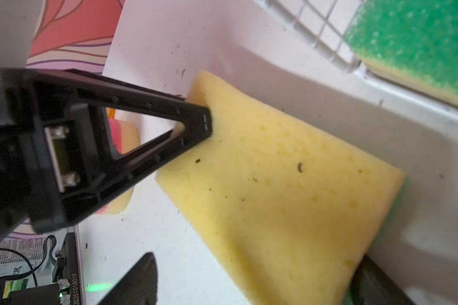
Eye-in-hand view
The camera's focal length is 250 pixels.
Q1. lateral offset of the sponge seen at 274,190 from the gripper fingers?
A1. 1.0 cm right.

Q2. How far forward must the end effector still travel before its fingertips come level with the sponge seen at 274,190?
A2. Around 2.8 cm.

